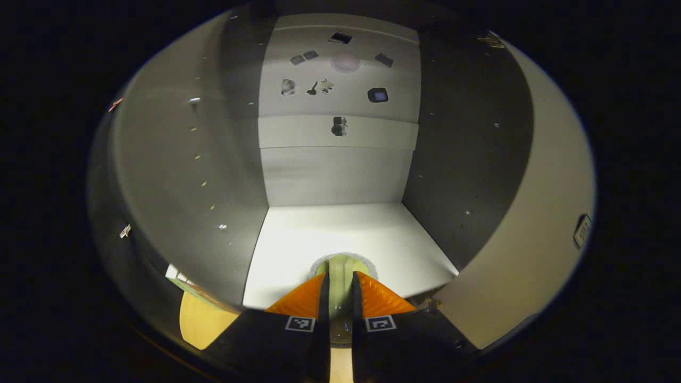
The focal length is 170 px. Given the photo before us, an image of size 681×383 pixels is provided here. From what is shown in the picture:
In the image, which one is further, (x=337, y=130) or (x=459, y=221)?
(x=337, y=130)

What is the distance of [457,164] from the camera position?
247 millimetres

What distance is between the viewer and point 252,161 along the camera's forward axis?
0.933ft

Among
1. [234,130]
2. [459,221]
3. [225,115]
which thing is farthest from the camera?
[459,221]

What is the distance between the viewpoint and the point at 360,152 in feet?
1.202

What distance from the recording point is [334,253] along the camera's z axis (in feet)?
0.932

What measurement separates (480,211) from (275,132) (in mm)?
411

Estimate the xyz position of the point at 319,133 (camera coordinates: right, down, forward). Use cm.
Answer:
(-4.0, -14.2, 33.4)

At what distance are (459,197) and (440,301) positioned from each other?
0.777 ft

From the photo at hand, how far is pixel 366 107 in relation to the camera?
1.038 feet

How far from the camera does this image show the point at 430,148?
32.2cm

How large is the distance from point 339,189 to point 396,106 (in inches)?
10.25

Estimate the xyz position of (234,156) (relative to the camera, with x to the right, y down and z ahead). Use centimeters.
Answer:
(-14.5, -5.9, 20.1)

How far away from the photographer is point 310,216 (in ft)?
1.266

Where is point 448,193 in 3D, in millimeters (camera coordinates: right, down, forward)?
(207, 2, 275)

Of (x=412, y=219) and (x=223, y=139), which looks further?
(x=412, y=219)

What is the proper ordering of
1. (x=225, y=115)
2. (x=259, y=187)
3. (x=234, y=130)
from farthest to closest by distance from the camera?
(x=259, y=187)
(x=234, y=130)
(x=225, y=115)

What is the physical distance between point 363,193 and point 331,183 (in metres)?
0.087

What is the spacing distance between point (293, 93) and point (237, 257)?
0.350 meters

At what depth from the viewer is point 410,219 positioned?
15.13 inches

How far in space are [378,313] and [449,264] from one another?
267 millimetres

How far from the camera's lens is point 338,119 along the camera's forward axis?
32.3 cm

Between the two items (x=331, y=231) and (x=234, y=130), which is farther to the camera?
(x=331, y=231)
